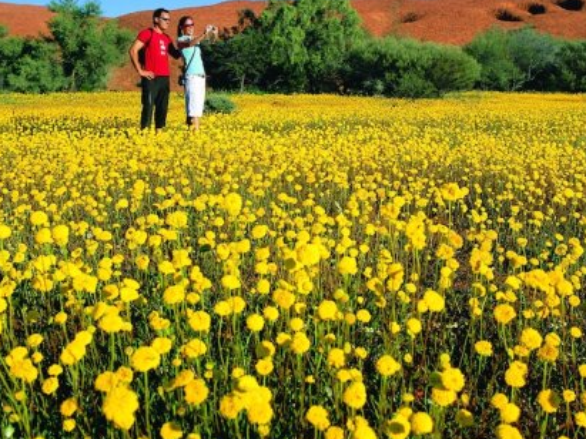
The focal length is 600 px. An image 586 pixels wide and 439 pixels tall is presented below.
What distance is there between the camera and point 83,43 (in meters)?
46.3

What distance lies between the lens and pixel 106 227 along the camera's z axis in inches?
227

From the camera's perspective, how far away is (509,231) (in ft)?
19.1

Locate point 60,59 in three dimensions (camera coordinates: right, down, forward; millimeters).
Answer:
(-18011, -12464, 46709)

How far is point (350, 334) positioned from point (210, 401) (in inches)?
46.1

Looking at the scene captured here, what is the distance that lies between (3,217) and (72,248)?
904mm

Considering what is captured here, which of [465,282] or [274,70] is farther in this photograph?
[274,70]

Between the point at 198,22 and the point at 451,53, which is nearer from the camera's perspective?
the point at 451,53

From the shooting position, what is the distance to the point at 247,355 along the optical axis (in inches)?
129

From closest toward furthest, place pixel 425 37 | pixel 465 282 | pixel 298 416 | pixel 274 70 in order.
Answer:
1. pixel 298 416
2. pixel 465 282
3. pixel 274 70
4. pixel 425 37

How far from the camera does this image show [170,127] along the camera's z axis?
12.5 m

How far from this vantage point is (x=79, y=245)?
16.8 feet

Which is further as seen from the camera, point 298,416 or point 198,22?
point 198,22

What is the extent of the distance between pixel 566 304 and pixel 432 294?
5.85 feet

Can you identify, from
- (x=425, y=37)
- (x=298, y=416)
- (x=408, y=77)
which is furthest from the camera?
(x=425, y=37)

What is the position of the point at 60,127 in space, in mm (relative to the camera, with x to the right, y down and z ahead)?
(-5365, -2133, 13985)

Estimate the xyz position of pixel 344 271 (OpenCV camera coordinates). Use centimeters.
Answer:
(27, 27, 312)

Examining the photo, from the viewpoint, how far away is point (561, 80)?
41.3 metres

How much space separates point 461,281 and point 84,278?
2.87 metres

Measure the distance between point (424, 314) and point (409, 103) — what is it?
2233 cm

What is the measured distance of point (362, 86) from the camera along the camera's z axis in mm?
38659

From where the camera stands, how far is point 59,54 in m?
46.6

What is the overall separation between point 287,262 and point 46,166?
5631 mm
